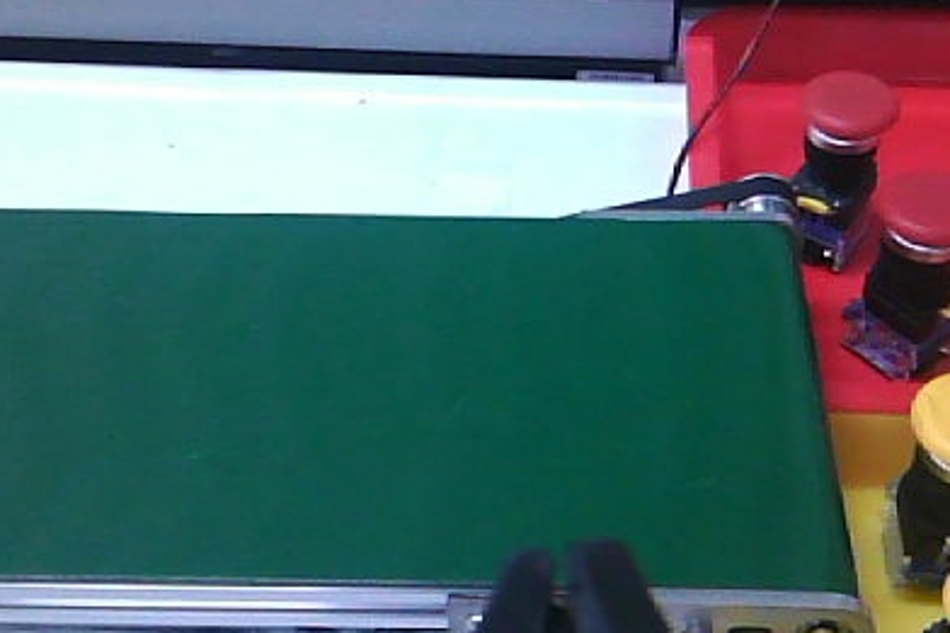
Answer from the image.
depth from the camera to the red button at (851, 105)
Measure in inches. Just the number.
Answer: 17.9
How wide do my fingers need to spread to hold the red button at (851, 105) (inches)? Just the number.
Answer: 1.3
